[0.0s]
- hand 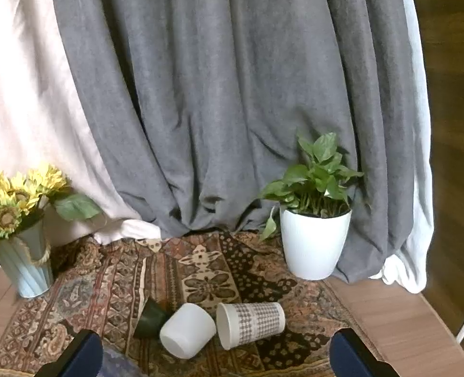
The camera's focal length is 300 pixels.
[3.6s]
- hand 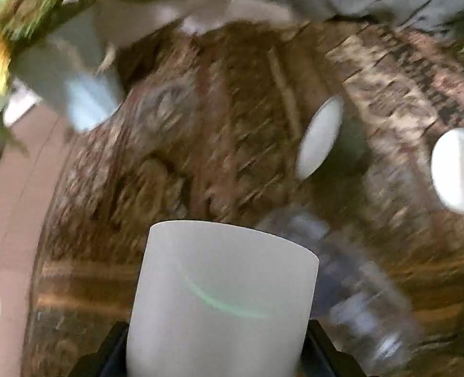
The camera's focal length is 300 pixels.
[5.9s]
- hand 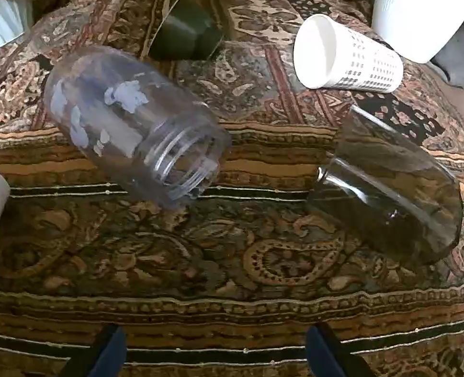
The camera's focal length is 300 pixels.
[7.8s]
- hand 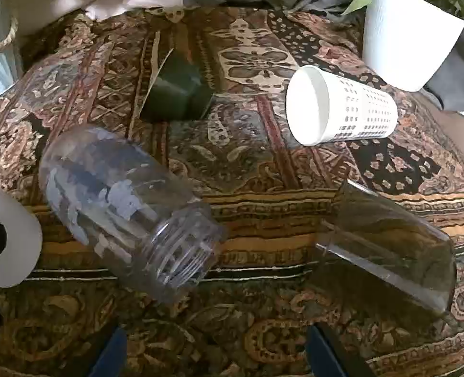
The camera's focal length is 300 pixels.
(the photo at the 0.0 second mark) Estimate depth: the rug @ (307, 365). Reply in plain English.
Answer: The z-distance from the camera to the rug @ (307, 365) is 36.2 cm.
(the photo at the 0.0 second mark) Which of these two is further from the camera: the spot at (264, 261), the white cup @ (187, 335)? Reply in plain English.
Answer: Ranking the spot at (264, 261) and the white cup @ (187, 335) by depth, the farther comes out as the spot at (264, 261).
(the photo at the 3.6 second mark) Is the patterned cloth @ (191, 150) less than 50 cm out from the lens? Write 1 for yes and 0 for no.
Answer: 1
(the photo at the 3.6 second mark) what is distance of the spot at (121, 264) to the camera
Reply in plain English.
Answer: In camera coordinates, the spot at (121, 264) has a depth of 24.9 cm.
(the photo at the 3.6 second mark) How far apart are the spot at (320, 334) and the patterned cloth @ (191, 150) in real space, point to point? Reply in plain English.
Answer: Straight-line distance, the spot at (320, 334) to the patterned cloth @ (191, 150): 25.0 cm.
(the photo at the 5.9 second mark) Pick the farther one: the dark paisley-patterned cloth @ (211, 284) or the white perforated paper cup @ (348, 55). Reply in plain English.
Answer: Between the dark paisley-patterned cloth @ (211, 284) and the white perforated paper cup @ (348, 55), the greater distance from the camera belongs to the white perforated paper cup.
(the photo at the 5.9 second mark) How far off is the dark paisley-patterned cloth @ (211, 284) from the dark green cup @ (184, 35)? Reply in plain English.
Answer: The Euclidean distance from the dark green cup @ (184, 35) to the dark paisley-patterned cloth @ (211, 284) measures 20.6 cm.
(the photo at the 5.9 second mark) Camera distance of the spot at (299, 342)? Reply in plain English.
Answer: Judging by eye, the spot at (299, 342) is 14.0 cm from the camera.
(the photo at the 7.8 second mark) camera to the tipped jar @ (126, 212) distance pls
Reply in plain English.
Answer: The tipped jar @ (126, 212) has a depth from the camera of 13.6 cm.
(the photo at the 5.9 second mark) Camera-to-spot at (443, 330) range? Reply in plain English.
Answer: The camera sees the spot at (443, 330) at a depth of 14.7 cm.
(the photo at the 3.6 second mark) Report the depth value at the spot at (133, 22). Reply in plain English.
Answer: Judging by eye, the spot at (133, 22) is 38.6 cm from the camera.
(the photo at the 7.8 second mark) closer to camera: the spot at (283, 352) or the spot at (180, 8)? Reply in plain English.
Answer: In the comparison between the spot at (283, 352) and the spot at (180, 8), the closer to the camera is the spot at (283, 352).
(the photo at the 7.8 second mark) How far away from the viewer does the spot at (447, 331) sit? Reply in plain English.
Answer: The picture puts the spot at (447, 331) at a depth of 16.4 cm.
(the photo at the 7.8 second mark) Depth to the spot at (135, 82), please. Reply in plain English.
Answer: Along the camera's viewing axis, the spot at (135, 82) is 32.4 cm out.
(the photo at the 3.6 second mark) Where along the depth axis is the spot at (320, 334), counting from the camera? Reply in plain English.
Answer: The depth of the spot at (320, 334) is 9.6 cm.
